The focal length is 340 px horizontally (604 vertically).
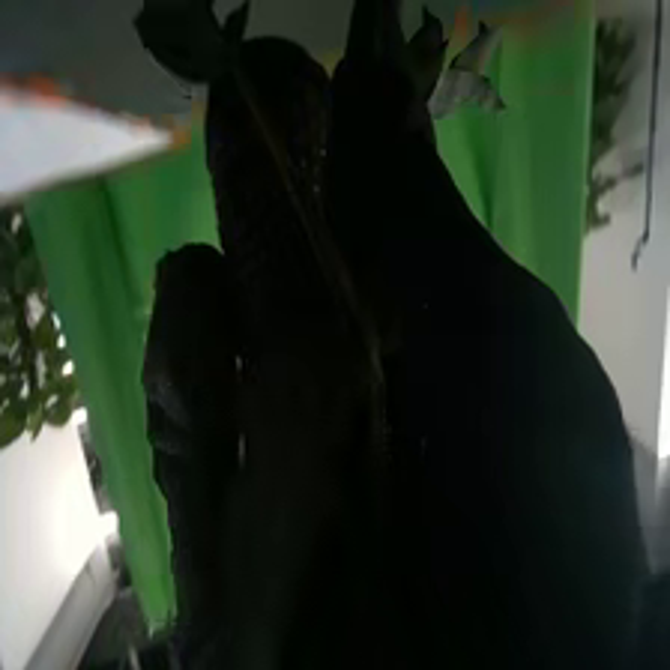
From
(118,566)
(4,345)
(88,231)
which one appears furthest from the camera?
(118,566)

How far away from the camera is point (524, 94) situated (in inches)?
45.43

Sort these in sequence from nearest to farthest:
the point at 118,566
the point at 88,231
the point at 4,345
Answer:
the point at 88,231, the point at 4,345, the point at 118,566

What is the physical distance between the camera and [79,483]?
3039mm

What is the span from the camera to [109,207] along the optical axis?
1.13 meters

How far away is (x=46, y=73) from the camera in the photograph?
0.15 m

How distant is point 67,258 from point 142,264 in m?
0.21

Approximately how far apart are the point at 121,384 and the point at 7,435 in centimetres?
189.7

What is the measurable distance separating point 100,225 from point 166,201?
219mm

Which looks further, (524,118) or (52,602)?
(52,602)

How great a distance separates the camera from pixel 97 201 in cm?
110.5

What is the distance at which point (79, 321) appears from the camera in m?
1.12

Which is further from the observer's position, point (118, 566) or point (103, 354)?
point (118, 566)

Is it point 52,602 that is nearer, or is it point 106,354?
point 106,354

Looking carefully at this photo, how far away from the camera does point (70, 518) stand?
292.3 cm

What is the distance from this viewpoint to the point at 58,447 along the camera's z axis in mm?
2833

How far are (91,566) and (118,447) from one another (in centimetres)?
261.2

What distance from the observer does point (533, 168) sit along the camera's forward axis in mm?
1206

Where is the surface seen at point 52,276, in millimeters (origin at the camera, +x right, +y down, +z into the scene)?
(-928, -102, 1086)

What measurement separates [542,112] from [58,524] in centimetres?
371.2

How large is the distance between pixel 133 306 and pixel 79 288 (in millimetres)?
156

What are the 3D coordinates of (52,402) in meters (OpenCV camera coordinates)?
(-2.084, 0.286, 2.441)

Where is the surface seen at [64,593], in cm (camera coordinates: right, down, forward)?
(-232.5, 124.7, 284.3)
